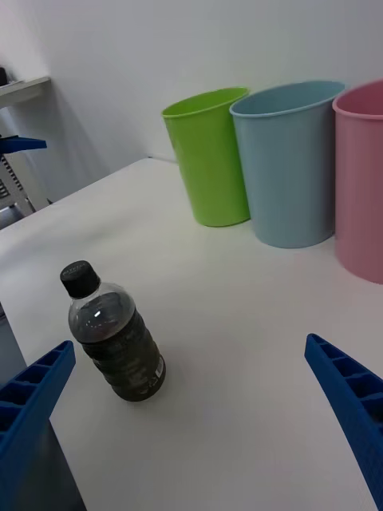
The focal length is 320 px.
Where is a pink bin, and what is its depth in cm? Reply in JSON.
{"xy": [362, 180], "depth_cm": 35.3}
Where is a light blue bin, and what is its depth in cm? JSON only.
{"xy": [292, 160], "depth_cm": 42.6}
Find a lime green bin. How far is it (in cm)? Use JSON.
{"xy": [209, 154], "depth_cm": 53.5}
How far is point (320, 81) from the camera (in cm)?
47.7
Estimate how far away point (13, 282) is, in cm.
65.0
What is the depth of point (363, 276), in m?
0.429
